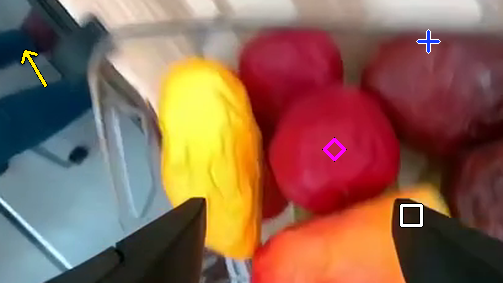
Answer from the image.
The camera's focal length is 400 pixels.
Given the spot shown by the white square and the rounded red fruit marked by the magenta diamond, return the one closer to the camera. The spot shown by the white square.
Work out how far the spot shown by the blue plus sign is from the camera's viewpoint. Around 0.196 m.
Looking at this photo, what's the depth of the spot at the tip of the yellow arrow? Around 1.155 m.
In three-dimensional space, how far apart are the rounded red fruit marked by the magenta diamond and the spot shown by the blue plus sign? Around 0.074 m.
